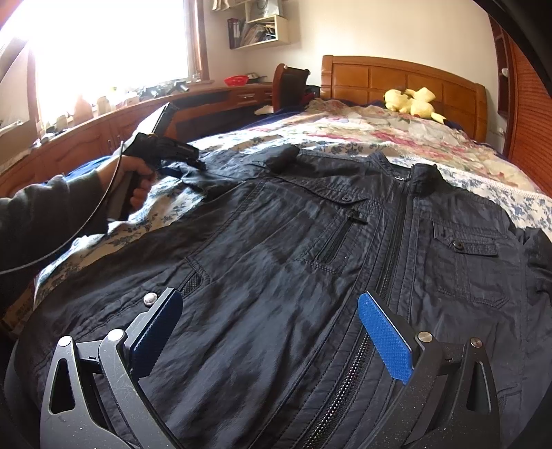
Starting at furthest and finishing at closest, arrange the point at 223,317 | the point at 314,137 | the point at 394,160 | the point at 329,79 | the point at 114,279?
1. the point at 329,79
2. the point at 314,137
3. the point at 394,160
4. the point at 114,279
5. the point at 223,317

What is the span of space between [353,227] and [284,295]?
128 mm

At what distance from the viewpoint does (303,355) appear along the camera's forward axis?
0.112 m

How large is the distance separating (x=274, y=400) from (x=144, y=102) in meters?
1.252

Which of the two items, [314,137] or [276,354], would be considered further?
[314,137]

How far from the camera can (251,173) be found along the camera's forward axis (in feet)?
1.067

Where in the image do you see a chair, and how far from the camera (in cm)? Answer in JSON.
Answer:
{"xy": [290, 86], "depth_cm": 113.6}

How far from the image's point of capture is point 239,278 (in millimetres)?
177

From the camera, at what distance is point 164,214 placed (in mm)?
305

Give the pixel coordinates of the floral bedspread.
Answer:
(345, 138)

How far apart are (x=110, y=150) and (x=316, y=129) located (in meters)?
0.970

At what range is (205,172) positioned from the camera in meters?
0.381

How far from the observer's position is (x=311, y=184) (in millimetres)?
318

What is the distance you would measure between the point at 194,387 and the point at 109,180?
26.4cm

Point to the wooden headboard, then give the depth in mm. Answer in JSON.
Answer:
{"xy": [397, 76], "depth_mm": 1100}

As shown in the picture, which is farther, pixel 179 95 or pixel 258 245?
pixel 179 95

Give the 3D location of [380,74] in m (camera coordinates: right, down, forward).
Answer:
(0.863, -1.211, 1.172)

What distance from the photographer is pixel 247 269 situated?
0.187 m

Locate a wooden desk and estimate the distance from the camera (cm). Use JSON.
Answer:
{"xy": [104, 138], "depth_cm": 71.9}

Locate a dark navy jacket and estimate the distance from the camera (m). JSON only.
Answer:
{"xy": [311, 263], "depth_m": 0.191}

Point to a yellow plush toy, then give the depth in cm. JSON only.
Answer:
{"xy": [411, 102], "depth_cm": 103.5}

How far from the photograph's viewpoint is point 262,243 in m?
0.214

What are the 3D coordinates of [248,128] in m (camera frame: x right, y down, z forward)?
(-0.099, -0.461, 0.894)
